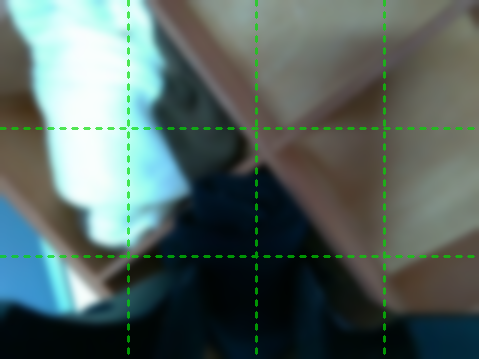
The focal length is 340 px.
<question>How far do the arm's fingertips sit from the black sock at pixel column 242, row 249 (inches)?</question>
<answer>1.6</answer>
